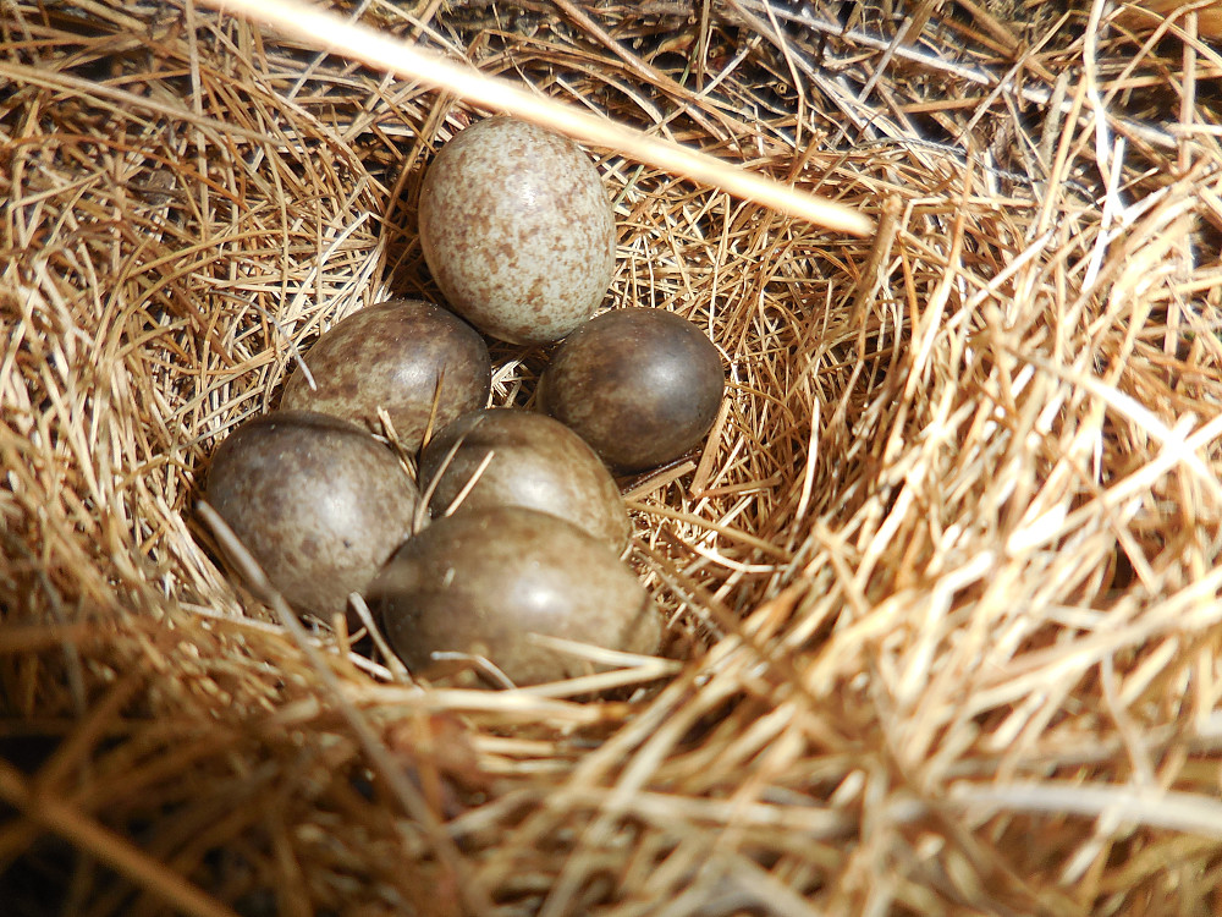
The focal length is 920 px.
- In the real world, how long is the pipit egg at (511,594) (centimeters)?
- 2.0 centimeters
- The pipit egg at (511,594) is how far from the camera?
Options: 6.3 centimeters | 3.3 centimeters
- 6.3 centimeters
